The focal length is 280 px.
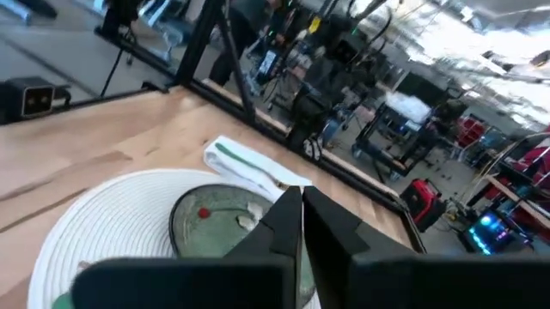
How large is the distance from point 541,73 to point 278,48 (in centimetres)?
397.7

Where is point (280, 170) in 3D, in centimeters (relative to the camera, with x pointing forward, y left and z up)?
(62.3, -1.7, -3.3)

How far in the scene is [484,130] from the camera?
3918mm

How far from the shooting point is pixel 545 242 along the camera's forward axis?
295.4 centimetres

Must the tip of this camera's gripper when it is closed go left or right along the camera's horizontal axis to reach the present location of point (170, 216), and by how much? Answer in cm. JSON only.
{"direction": "left", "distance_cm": 13.3}

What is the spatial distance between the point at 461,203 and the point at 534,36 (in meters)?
2.522

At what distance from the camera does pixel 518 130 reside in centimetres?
396.0

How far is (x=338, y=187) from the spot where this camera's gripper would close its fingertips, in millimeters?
654

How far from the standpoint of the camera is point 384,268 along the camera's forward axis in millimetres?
45

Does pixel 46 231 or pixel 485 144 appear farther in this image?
pixel 485 144

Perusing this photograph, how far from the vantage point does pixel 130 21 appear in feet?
2.668

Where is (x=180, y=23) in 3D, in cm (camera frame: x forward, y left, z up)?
(272.9, 90.7, 130.2)

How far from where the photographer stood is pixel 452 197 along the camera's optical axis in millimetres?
3797

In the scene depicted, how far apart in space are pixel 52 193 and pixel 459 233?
432.2 centimetres

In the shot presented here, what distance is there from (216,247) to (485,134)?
4.728m

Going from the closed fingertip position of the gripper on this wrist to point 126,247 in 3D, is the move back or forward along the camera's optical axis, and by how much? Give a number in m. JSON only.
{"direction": "forward", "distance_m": 0.185}

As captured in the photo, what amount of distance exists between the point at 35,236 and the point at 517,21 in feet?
17.871

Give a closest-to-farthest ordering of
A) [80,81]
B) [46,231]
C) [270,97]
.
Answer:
[46,231]
[80,81]
[270,97]

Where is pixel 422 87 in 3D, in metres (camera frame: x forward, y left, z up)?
(3.961, -2.133, 0.982)

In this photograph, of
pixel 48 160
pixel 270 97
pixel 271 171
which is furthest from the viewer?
pixel 270 97

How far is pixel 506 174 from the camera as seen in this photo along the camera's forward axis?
353.6cm

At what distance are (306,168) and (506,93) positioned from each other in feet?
15.663

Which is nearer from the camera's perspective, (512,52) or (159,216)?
(159,216)

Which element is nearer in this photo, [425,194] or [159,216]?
[159,216]

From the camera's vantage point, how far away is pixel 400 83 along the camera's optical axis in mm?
4010

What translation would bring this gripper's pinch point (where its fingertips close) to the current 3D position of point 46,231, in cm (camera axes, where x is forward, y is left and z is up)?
(16.0, 23.1, -5.5)

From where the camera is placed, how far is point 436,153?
13.457 feet
